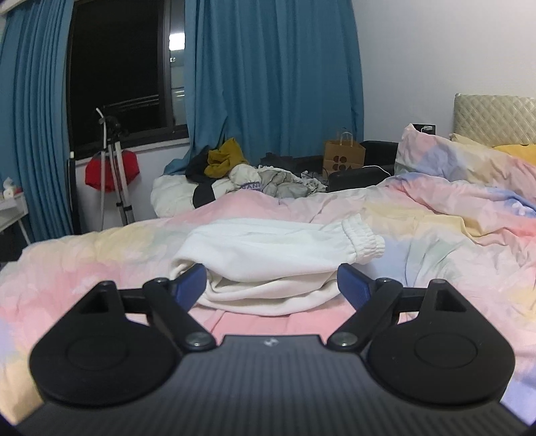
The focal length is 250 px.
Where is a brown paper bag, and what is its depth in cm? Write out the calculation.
Position in the image: (343, 155)
Endpoints: (323, 157), (363, 146)
Apparent span = √((363 - 323)² + (157 - 146)²) = 41 px
Physical span ≈ 28.4 cm
Distance from the camera = focal length · physical span / apparent span = 250 · 28.4 / 41 = 173.2 cm
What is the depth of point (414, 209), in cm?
70.3
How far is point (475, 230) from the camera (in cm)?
52.7
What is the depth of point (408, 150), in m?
1.040
